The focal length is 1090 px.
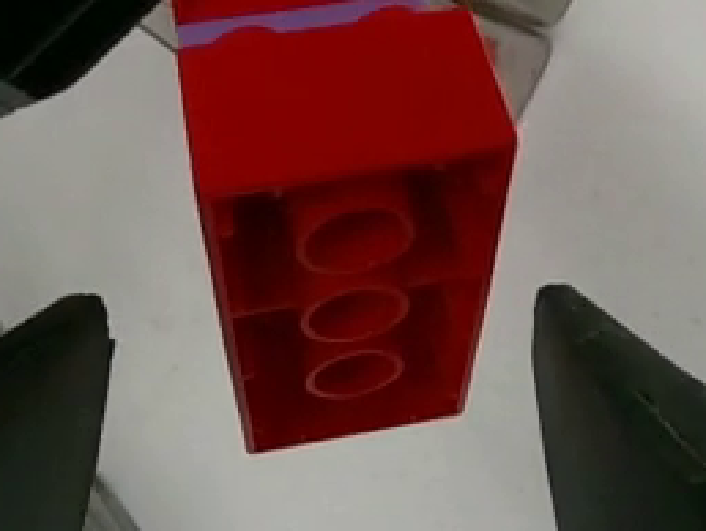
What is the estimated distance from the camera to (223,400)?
52.0 centimetres

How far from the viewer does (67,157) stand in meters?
0.61

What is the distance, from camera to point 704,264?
0.37 metres

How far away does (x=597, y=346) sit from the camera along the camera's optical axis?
11.8 centimetres

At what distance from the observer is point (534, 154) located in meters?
0.41

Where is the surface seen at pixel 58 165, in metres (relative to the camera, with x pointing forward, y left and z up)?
(0.618, 0.168, 0.058)

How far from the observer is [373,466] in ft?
1.51

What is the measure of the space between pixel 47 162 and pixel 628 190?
1.200ft

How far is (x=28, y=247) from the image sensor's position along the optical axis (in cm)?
63.3

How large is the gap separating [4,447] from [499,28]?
1.089 ft

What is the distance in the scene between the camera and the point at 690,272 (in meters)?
0.37

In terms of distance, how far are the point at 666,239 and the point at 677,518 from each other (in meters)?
0.30

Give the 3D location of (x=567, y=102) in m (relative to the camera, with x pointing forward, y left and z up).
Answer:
(0.403, -0.081, 0.061)

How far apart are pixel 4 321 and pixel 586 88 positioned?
39.8cm

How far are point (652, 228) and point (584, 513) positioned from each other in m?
0.27

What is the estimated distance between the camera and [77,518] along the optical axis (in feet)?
0.44

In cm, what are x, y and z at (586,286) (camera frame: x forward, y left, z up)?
(39.6, -8.5, -0.7)
